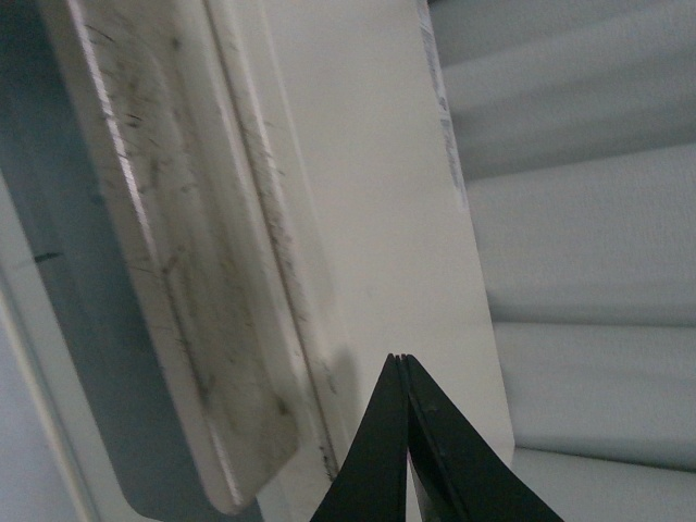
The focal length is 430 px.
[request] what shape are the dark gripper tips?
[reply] They're pointed, like narrow triangles.
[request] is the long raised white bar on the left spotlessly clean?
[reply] No, it has dark smudges and marks on it.
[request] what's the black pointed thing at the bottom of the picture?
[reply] It's the gripper's fingers.
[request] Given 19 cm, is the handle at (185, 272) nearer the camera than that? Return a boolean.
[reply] True
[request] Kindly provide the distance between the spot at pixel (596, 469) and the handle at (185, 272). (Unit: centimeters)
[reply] 30 cm.
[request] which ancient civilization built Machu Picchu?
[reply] The Inca built Machu Picchu in the 15th century.
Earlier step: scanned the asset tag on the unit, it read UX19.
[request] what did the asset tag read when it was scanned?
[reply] UX19
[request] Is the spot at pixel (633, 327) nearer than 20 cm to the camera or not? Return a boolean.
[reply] False
